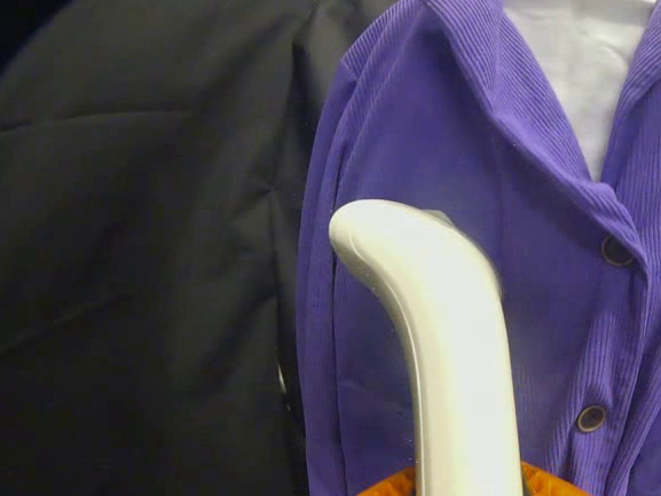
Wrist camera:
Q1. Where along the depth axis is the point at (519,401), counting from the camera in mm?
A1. Roughly 207 mm.

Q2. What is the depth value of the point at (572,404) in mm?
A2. Roughly 178 mm.

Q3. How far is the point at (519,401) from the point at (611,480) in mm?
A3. Roughly 98 mm.

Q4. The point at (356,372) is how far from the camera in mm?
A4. Roughly 262 mm.

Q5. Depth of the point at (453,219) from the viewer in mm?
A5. Roughly 217 mm.

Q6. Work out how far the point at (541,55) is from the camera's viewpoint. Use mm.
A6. Roughly 204 mm.

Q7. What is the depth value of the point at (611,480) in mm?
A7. Roughly 150 mm.

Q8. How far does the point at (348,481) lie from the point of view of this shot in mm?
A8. Roughly 275 mm.

